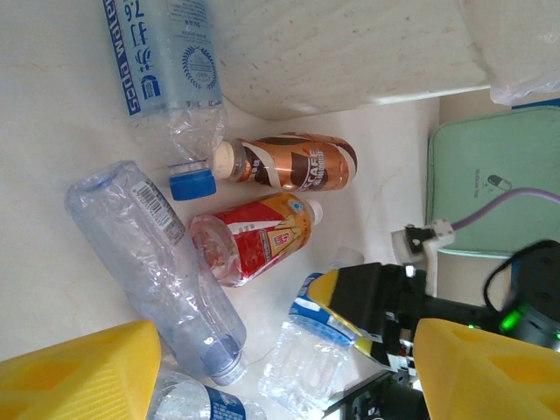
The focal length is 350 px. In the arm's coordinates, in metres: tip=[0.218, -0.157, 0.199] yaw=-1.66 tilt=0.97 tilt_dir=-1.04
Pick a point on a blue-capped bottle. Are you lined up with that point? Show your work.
Blue-capped bottle: at (160, 37)
Going straight down, the gripper lands at: (63, 278)
Offset right in the image ≈ 0.033 m
Offset up in the image ≈ 0.147 m
Image right, in the arm's axes = (cos(yaw), sin(yaw)) = (cos(-1.66), sin(-1.66)) = (-0.089, -0.996)
Image up, in the arm's axes = (-sin(yaw), cos(yaw)) = (0.996, -0.089)
Move = offset right × image right + offset up × image up = 0.033 × (-0.089, -0.996) + 0.147 × (0.996, -0.089) = (0.143, -0.046) m
Goal = tip + move = (0.218, -0.157) + (0.143, -0.046) = (0.361, -0.203) m
Distance to move = √(0.143² + (-0.046)²) = 0.150 m
Lined up (within 0.02 m)? 0.150 ≥ 0.02, so no
